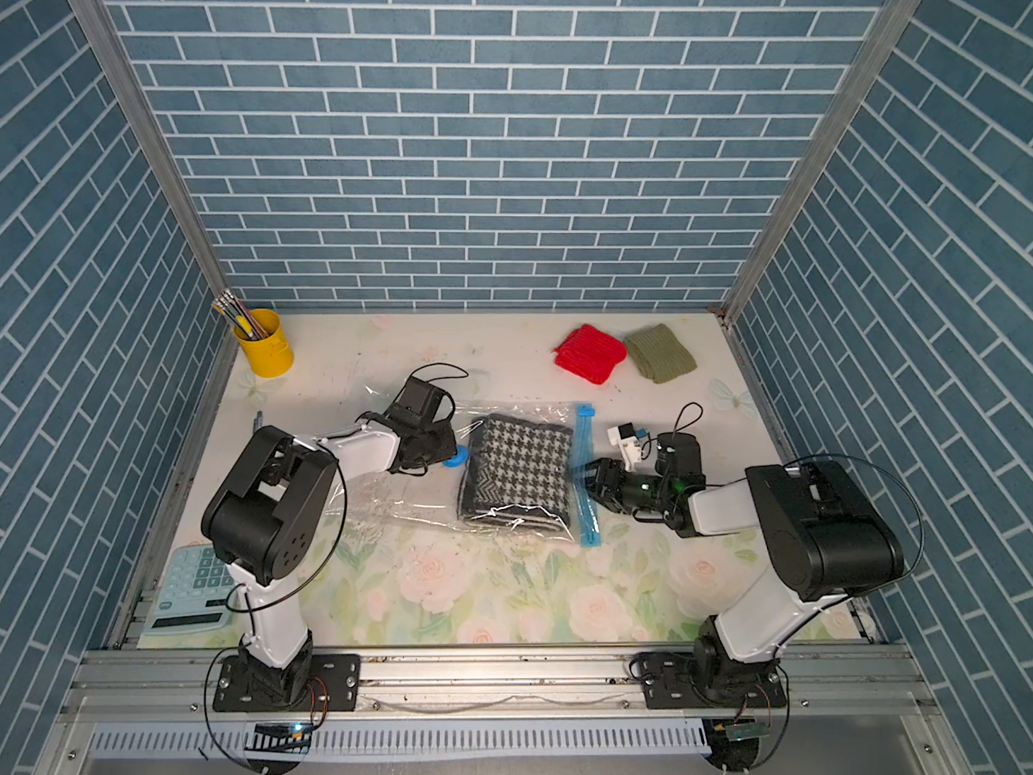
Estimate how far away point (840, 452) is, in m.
0.916
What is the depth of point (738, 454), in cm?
99.7
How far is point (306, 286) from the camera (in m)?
1.218
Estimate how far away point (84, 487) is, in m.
0.769
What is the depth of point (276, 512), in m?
0.498
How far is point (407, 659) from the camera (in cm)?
78.1
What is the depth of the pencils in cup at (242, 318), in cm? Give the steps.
Physical size ≈ 11.6 cm
Endpoints: (221, 296), (264, 340)
Apparent size = √((264 - 221)² + (340 - 296)²) = 62 px
Focal length ≈ 520 px
Depth = focal length · physical size / apparent size = 520 · 11.6 / 62 = 97.3 cm
